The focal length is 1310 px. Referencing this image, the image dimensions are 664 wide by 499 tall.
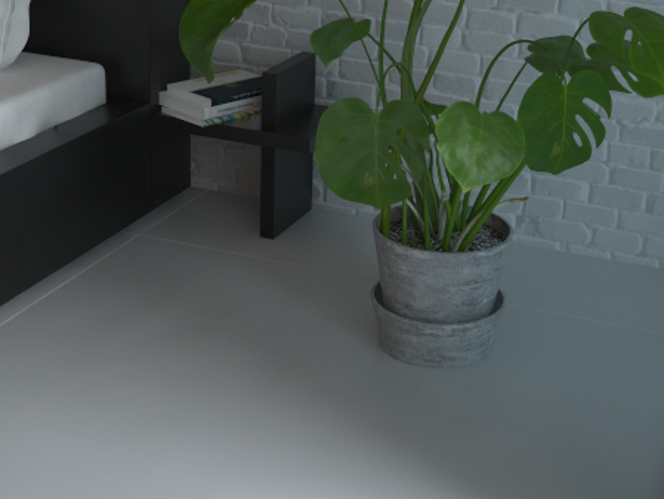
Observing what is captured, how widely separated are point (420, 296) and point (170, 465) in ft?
2.09

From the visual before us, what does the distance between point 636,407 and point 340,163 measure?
0.82m

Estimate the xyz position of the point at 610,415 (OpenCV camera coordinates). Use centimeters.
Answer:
(57, 34, 266)

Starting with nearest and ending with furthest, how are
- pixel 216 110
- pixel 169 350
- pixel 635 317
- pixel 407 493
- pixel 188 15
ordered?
1. pixel 407 493
2. pixel 188 15
3. pixel 169 350
4. pixel 635 317
5. pixel 216 110

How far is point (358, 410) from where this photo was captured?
105 inches

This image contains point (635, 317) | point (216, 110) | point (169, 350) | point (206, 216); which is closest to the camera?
point (169, 350)

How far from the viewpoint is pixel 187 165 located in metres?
3.68

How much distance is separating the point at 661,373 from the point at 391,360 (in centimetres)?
59

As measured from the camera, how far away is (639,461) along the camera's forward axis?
2.50 meters

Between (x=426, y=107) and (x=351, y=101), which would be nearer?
(x=351, y=101)

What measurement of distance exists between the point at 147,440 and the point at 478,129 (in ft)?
2.93

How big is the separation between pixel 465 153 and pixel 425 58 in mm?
1295

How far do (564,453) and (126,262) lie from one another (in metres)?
1.29

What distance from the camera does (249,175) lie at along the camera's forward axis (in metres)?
3.74

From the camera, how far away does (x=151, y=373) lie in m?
2.79

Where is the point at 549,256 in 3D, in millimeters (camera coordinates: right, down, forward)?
(573, 20, 3415)

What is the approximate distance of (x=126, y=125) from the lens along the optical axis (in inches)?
131

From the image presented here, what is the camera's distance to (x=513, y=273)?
10.9ft

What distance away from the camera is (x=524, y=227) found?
137 inches

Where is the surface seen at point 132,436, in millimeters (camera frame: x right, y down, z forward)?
(-375, 351, 2558)

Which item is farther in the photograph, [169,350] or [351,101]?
[169,350]

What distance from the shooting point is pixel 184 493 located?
2.38 m

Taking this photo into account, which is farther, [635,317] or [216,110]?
[216,110]
